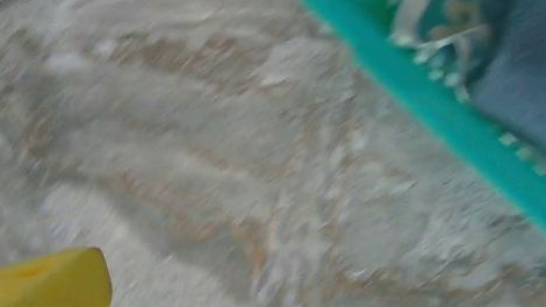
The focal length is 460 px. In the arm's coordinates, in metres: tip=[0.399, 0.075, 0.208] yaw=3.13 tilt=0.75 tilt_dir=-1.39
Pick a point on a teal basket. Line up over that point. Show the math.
Teal basket: at (421, 107)
Spot straight below the gripper: (387, 242)
Error right in the image ≈ 0.022 m
Error up in the image ≈ 0.055 m
Image right, in the arm's axes = (cos(yaw), sin(yaw)) = (cos(3.13), sin(3.13)) = (-1.000, 0.012)
Image up, in the arm's axes = (-sin(yaw), cos(yaw)) = (-0.012, -1.000)
Move = error right × image right + error up × image up = 0.022 × (-1.000, 0.012) + 0.055 × (-0.012, -1.000) = (-0.023, -0.055) m
Target = tip + move = (0.399, 0.075) + (-0.023, -0.055) = (0.376, 0.020) m
Length of the move = √((-0.023)² + (-0.055)²) = 0.060 m
Lined up to begin with (within 0.02 m)? 0.060 ≥ 0.02, so no
